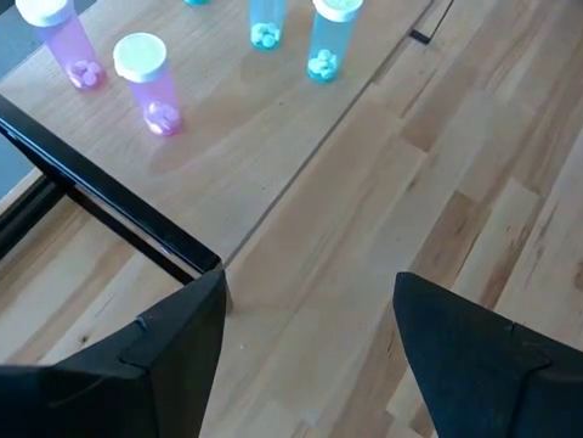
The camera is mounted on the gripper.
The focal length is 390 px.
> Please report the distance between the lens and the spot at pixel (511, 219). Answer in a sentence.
The spot at pixel (511, 219) is at a depth of 41.2 cm.
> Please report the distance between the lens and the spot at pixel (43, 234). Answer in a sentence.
The spot at pixel (43, 234) is at a depth of 36.4 cm.
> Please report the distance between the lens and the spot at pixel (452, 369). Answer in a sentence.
The spot at pixel (452, 369) is at a depth of 7.9 cm.
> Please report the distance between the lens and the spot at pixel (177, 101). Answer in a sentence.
The spot at pixel (177, 101) is at a depth of 25.6 cm.
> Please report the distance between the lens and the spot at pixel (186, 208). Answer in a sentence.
The spot at pixel (186, 208) is at a depth of 23.2 cm.
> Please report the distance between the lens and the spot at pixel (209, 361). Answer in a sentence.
The spot at pixel (209, 361) is at a depth of 8.8 cm.
